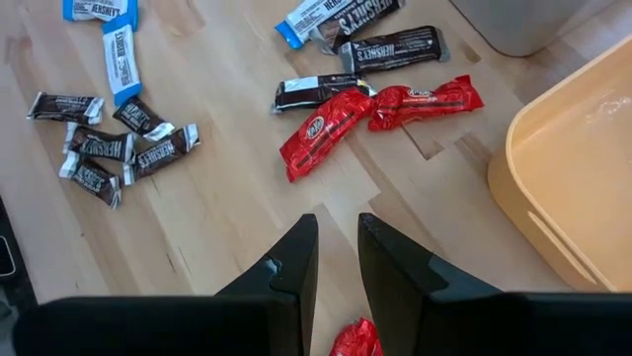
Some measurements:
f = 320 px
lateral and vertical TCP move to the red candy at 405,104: right by 58 millimeters; up by 21 millimeters
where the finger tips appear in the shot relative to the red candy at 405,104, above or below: below
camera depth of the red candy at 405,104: 243 millimeters
